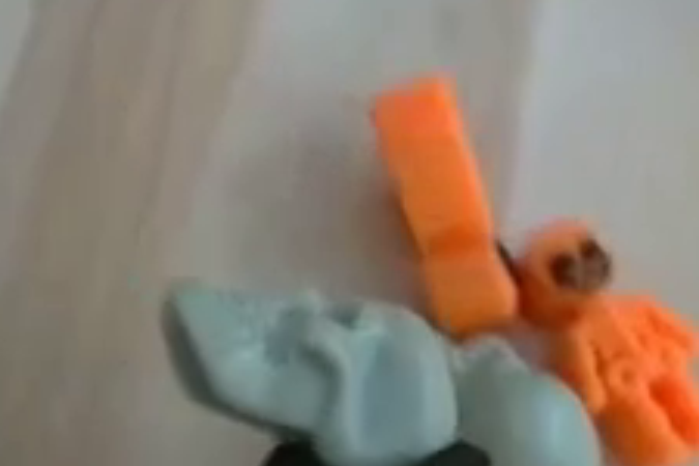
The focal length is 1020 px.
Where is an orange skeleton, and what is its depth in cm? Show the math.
Pixel: (622, 340)
Endpoints: (380, 141), (694, 455)
Apparent span = √((694 − 380)² + (455 − 141)²) = 444 px
True span ≈ 5.7 cm
Depth = focal length × true span ÷ apparent span = 1020 × 5.7 ÷ 444 = 13.1 cm
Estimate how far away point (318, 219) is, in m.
0.146
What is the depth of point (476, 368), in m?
0.117
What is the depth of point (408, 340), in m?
0.112
